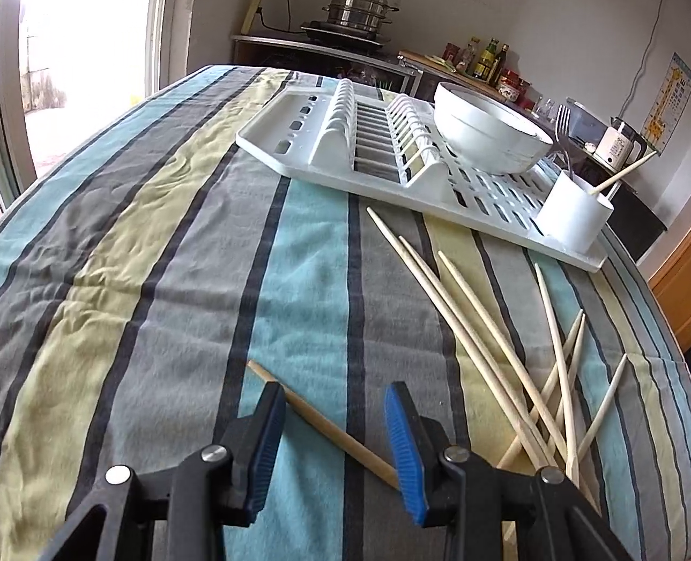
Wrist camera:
Report the depth value at the spot at column 228, row 297. I need it in inches. Leave out the unit. 6.0
I need the actual distance from the spot at column 309, row 162 to the spot at column 228, row 297, not the on-screen one. I need it in inches. Leave out the unit. 5.3
Do you think the spot at column 109, row 158 or the spot at column 563, row 257 is closer to the camera? spot at column 109, row 158
Please tell me whether the spot at column 309, row 162 or the spot at column 287, row 217 is farther from the camera. spot at column 309, row 162
Work out how far the spot at column 267, row 261 is from the camera's viewpoint. I need it in inches. Leave out the unit. 6.9
Tell me how far into the scene the spot at column 55, row 223 sits, measured from the camera. I need it in inches. Leave out the unit. 6.0
